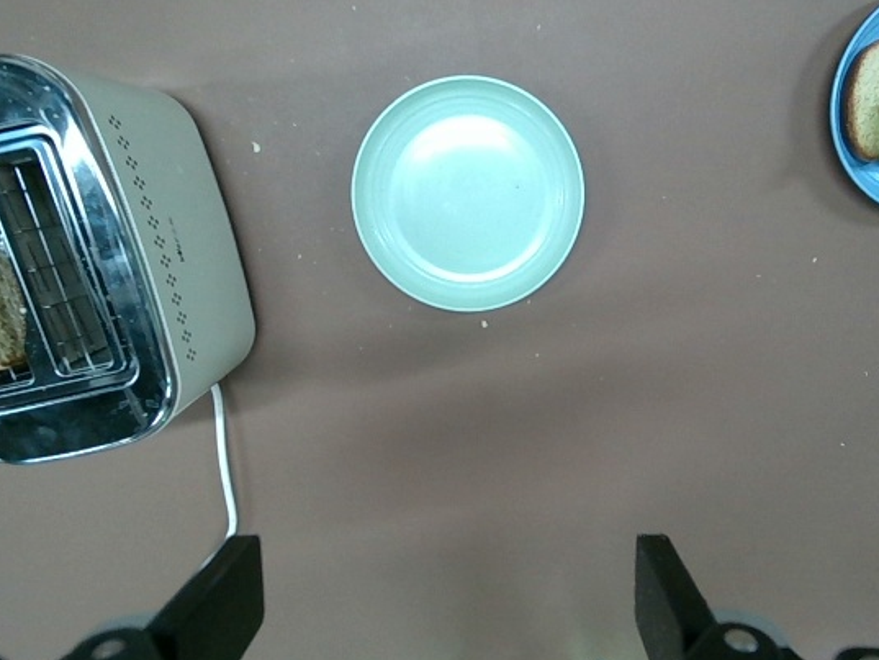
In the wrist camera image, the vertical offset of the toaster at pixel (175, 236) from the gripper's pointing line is 0.088 meters up.
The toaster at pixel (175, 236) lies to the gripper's left.
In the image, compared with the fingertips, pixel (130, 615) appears lower.
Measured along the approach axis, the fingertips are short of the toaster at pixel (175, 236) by 0.289 meters.
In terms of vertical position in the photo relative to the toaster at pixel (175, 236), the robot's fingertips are further down.
